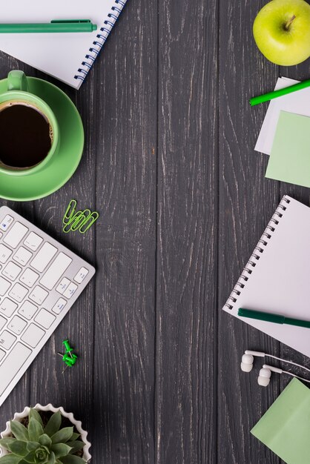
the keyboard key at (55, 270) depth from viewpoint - 33 in
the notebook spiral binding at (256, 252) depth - 33 in
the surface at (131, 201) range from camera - 33 in
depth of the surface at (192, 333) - 33 in
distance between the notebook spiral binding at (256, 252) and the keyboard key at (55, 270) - 8 in
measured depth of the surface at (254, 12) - 33 in
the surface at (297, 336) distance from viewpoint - 33 in
